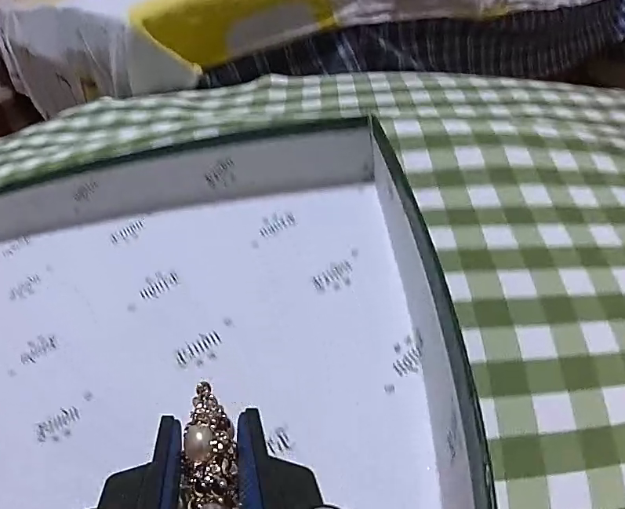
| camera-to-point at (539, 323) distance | 6.3 inches. |
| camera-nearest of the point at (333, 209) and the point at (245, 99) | The point at (333, 209). |
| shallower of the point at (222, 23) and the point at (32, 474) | The point at (32, 474). |
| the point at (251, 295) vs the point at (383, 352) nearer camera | The point at (383, 352). |
